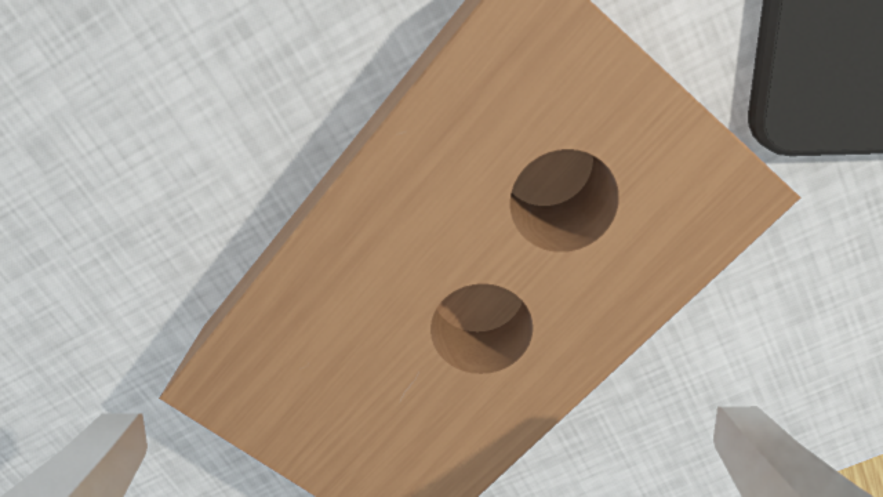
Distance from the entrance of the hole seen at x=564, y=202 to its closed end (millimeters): 31
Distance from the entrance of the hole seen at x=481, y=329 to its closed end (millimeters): 21
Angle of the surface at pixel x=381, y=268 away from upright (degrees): 90
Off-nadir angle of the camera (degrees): 23
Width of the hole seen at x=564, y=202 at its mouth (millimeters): 24
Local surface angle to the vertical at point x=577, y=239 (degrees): 0
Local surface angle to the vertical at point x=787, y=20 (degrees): 89
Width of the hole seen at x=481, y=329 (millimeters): 25
